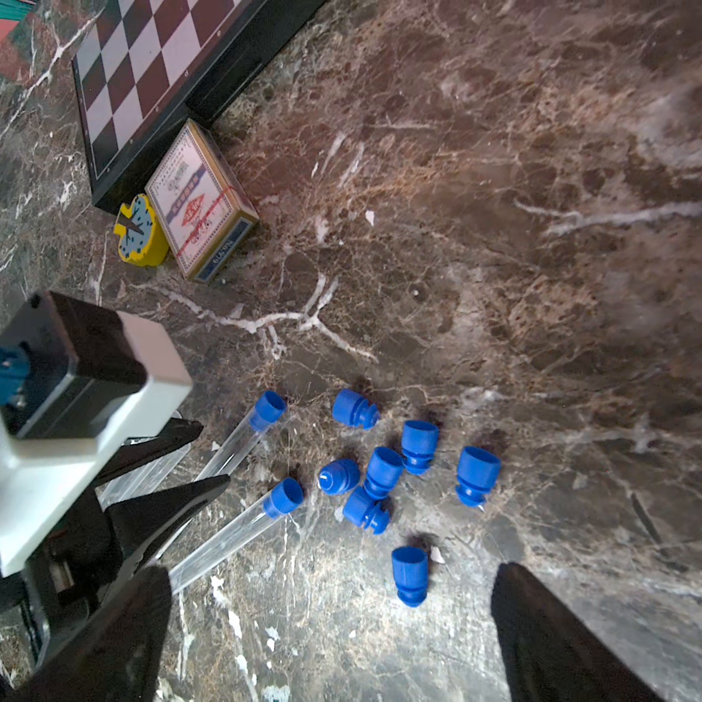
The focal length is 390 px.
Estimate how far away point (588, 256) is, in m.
0.155
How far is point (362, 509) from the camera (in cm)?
18.5
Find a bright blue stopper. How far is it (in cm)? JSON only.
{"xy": [285, 498], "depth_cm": 20.9}
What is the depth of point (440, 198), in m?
0.189
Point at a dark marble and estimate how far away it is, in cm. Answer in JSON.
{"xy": [570, 242], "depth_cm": 15.8}
